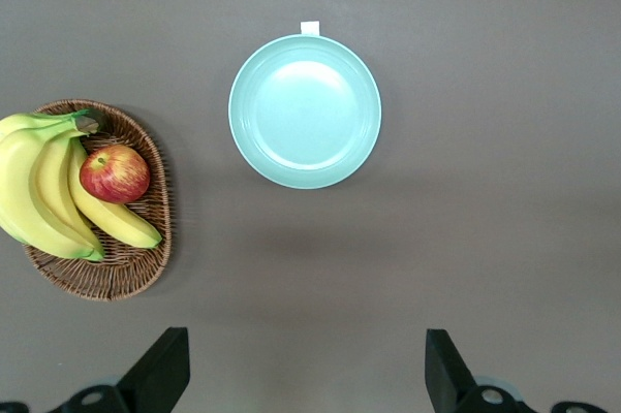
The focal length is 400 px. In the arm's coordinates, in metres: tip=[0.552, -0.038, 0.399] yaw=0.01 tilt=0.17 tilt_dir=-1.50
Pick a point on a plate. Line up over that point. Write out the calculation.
Plate: at (304, 108)
Where the gripper would land: (323, 158)
Error right in the image: about -0.024 m
Error up in the image: about 0.066 m
Image right, in the arm's axes = (cos(yaw), sin(yaw)) = (cos(0.01), sin(0.01)) = (1.000, 0.010)
Image up, in the arm's axes = (-sin(yaw), cos(yaw)) = (-0.010, 1.000)
Move = error right * image right + error up * image up = -0.024 * (1.000, 0.010) + 0.066 * (-0.010, 1.000) = (-0.025, 0.066) m
New position = tip + move = (0.552, -0.038) + (-0.025, 0.066) = (0.527, 0.028) m
Length of the move = sqrt((-0.025)^2 + 0.066^2) = 0.071 m
Lined up to begin with (within 0.02 m)? 0.071 >= 0.02, so no
